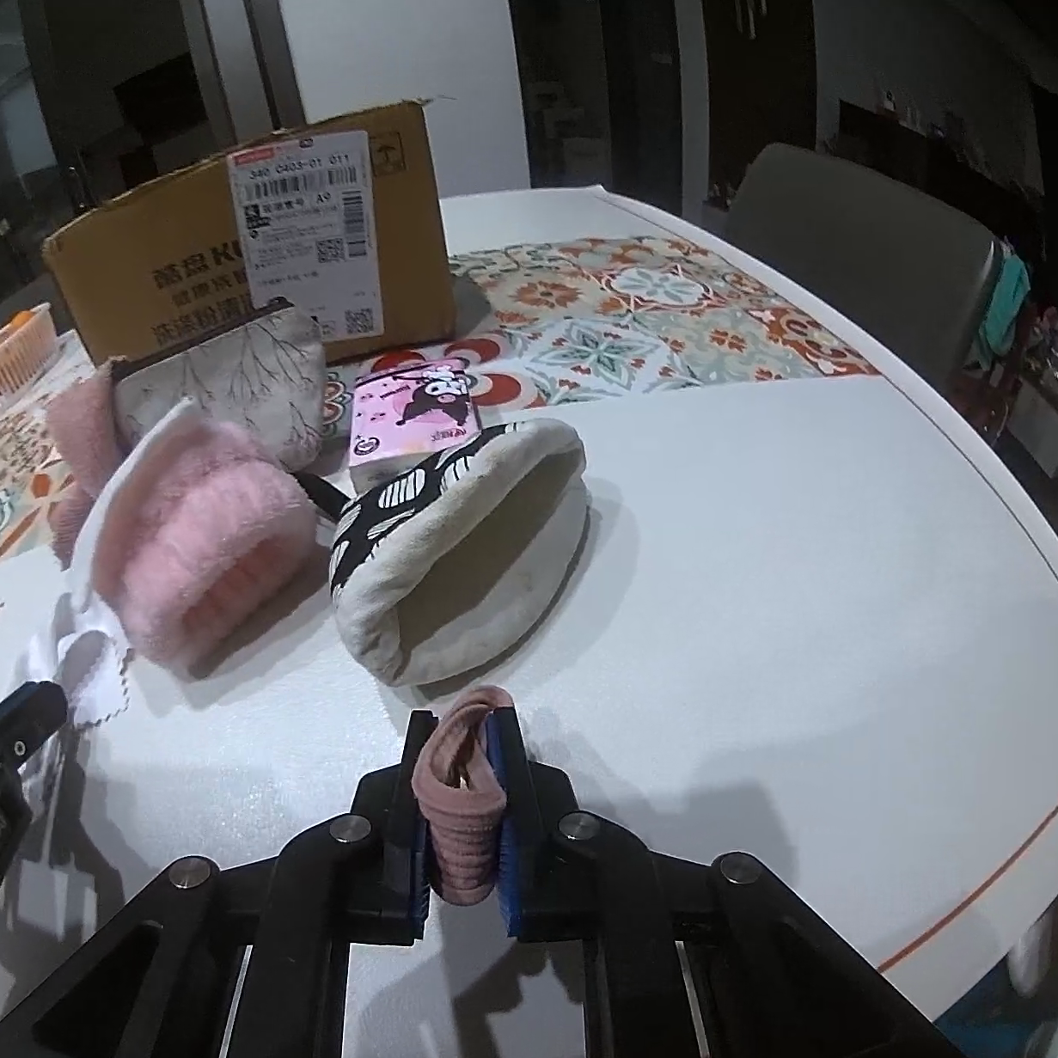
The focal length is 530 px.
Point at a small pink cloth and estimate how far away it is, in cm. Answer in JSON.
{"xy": [459, 794], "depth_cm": 8.7}
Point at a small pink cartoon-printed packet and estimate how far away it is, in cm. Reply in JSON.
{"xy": [411, 410], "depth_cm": 20.7}
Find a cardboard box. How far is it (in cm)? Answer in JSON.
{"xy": [149, 270], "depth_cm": 22.1}
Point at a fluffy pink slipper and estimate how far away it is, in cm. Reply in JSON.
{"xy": [196, 530], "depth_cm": 15.1}
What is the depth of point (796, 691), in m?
0.143
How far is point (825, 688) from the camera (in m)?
0.142
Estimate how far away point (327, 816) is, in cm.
14.1
